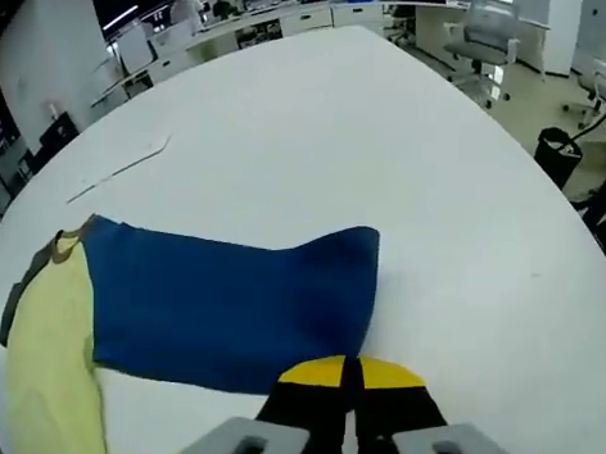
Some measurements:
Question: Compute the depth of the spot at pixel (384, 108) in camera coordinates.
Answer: 0.307 m

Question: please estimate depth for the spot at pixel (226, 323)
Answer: 0.168 m

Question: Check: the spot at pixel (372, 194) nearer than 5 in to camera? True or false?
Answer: false

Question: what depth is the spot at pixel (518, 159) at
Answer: 0.206 m

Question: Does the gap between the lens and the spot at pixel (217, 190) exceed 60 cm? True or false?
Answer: false

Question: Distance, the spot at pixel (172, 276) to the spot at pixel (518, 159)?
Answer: 0.345 m

